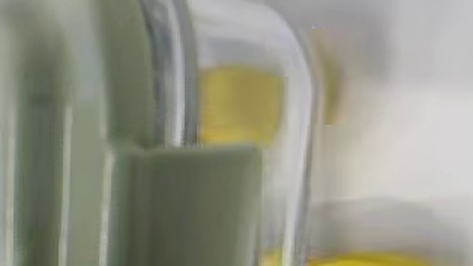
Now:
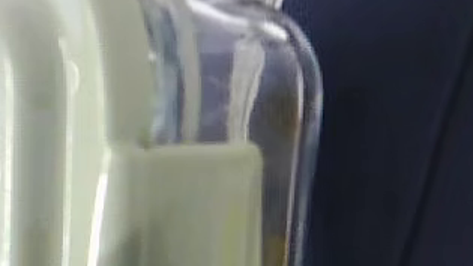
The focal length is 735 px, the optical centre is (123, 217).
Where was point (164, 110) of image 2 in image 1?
moved
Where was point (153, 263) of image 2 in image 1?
moved
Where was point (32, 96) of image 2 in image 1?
moved
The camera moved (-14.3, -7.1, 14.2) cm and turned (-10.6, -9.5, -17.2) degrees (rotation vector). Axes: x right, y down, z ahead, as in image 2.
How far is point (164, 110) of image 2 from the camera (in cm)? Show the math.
In image 1: it moved, so can't triangulate
Estimated depth ≈ 9.5 cm
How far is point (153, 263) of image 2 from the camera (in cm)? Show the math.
In image 1: it moved, so can't triangulate
Estimated depth ≈ 9.3 cm
